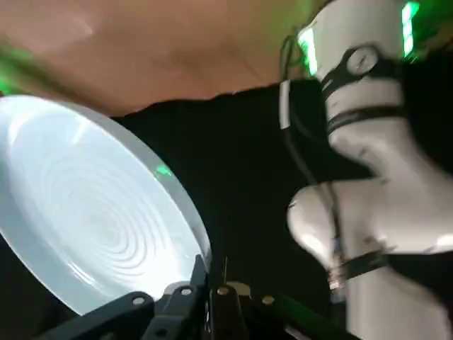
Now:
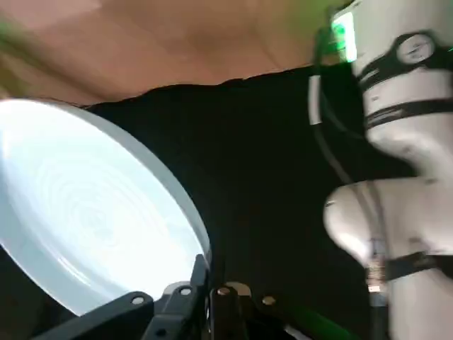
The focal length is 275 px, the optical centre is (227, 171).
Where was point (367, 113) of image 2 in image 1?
[329, 119]
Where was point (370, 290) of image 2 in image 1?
[331, 287]
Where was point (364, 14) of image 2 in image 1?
[321, 31]
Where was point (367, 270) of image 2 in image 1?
[328, 269]
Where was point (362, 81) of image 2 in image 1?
[323, 90]
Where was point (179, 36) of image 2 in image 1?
[166, 56]
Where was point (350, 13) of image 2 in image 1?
[311, 30]
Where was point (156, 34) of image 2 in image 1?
[145, 54]
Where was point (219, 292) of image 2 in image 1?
on the gripper
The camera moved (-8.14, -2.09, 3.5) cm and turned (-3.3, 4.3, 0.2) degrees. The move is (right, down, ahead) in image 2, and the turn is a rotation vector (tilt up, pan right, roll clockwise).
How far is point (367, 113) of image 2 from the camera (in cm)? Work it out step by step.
Match in image 1: (329, 119)
Lens distortion: small
Corrected for the turn = (329, 119) rotated by (3.3, -4.3, -0.2) degrees = (307, 104)
Parallax in x = 307 - 367 = -60 px
Pixels from centre = 307 - 227 = 80 px
Depth = (focal length * move right - pixels from centre * move ahead) / parallax = (275 * (-8.14) - 80 * 3.5) / (-60) = (-2238.5 - 280) / (-60) = -2518.5 / (-60) = 42.0 cm
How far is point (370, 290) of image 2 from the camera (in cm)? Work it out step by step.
Match in image 1: (331, 287)
Lens distortion: small
Corrected for the turn = (331, 287) rotated by (3.3, -4.3, -0.2) degrees = (306, 266)
Parallax in x = 306 - 370 = -64 px
Pixels from centre = 306 - 227 = 79 px
Depth = (focal length * move right - pixels from centre * move ahead) / parallax = (275 * (-8.14) - 79 * 3.5) / (-64) = (-2238.5 - 276.5) / (-64) = -2515 / (-64) = 39.3 cm
